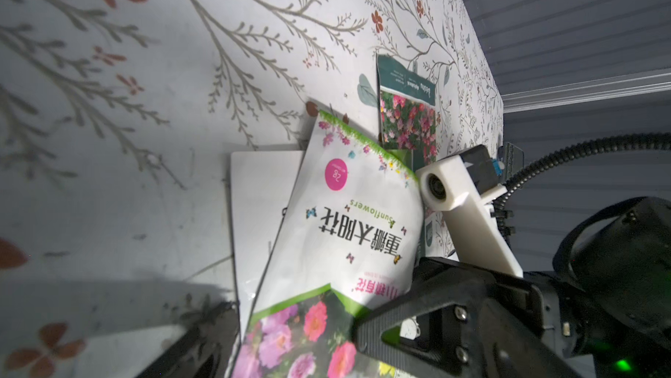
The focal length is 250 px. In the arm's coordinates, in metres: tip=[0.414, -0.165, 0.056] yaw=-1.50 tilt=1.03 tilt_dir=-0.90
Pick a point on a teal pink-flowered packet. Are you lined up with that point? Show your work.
Teal pink-flowered packet: pixel (406, 122)
Going straight down, the gripper lands at: (288, 289)
Offset right in the picture ≈ 0.126 m
Offset up in the picture ≈ 0.097 m
Picture right, in the arm's axes = (cos(yaw), sin(yaw)) = (cos(-1.50), sin(-1.50)) = (0.071, -0.997)
Picture up, in the arm's axes = (-sin(yaw), cos(yaw)) = (0.997, 0.071)
Move = offset right × picture right + offset up × picture up = 0.126 × (0.071, -0.997) + 0.097 × (0.997, 0.071) = (0.106, -0.119) m
Target = tip + move = (0.414, -0.165) + (0.106, -0.119) = (0.520, -0.284) m
Distance to move = √(0.106² + (-0.119)²) = 0.159 m
Lined up (within 0.02 m)? 0.159 ≥ 0.02, so no
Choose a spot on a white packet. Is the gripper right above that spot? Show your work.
White packet: pixel (259, 202)
Going straight down, the gripper lands at: (288, 289)
Offset right in the picture ≈ -0.014 m
Offset up in the picture ≈ 0.039 m
Picture right, in the arm's axes = (cos(yaw), sin(yaw)) = (cos(-1.50), sin(-1.50)) = (0.071, -0.997)
Picture up, in the arm's axes = (-sin(yaw), cos(yaw)) = (0.997, 0.071)
Move = offset right × picture right + offset up × picture up = -0.014 × (0.071, -0.997) + 0.039 × (0.997, 0.071) = (0.038, 0.017) m
Target = tip + move = (0.414, -0.165) + (0.038, 0.017) = (0.452, -0.148) m
Distance to move = √(0.038² + 0.017²) = 0.042 m
Lined up (within 0.02 m)? 0.042 ≥ 0.02, so no
